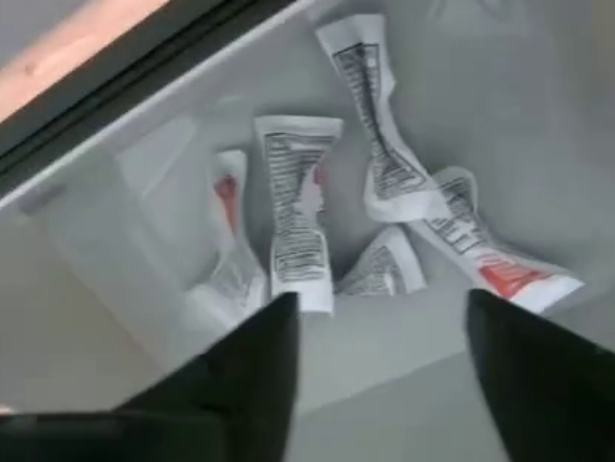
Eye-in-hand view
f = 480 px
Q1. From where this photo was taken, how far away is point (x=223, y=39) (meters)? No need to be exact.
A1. 0.09 m

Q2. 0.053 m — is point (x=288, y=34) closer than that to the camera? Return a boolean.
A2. False

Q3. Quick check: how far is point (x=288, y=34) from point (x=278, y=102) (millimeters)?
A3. 18 mm

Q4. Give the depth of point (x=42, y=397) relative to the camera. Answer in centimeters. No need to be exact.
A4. 14 cm

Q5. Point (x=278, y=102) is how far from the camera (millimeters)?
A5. 135 mm

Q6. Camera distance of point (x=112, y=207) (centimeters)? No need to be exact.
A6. 16 cm

